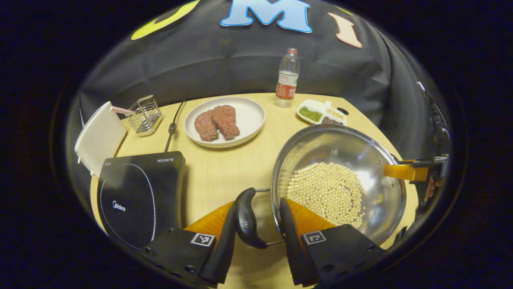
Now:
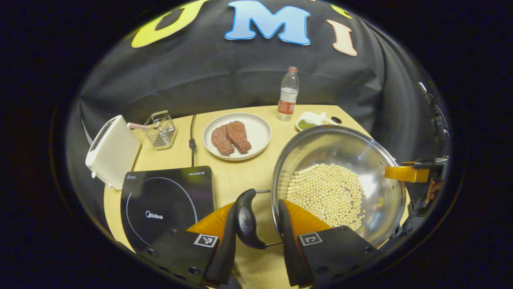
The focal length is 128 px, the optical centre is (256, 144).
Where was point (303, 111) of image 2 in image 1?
[305, 99]
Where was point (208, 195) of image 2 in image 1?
[172, 183]
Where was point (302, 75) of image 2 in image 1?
[304, 61]
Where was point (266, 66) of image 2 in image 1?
[264, 50]
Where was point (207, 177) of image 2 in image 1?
[175, 164]
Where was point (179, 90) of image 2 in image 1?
[170, 76]
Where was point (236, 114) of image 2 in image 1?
[227, 99]
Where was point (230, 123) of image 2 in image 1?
[217, 107]
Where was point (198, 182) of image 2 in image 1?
[165, 169]
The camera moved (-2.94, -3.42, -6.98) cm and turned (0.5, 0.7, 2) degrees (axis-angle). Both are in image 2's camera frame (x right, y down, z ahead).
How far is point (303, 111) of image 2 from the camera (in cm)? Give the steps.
In image 1: (305, 99)
Lens distortion: too large to triangulate
Estimated depth ≈ 52.8 cm
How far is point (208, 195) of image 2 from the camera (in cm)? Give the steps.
In image 1: (172, 183)
Lens distortion: too large to triangulate
Estimated depth ≈ 21.4 cm
